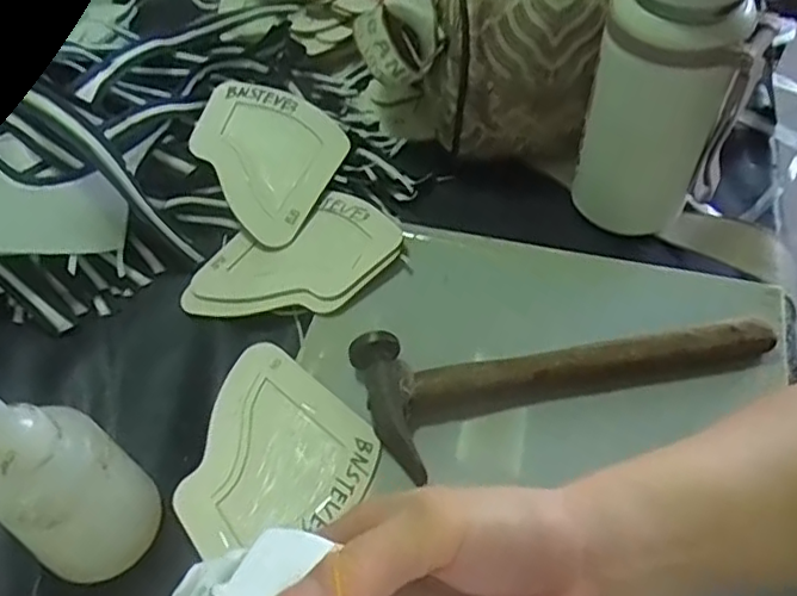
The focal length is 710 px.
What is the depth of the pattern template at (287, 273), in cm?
48.8
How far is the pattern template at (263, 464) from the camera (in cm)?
40.1
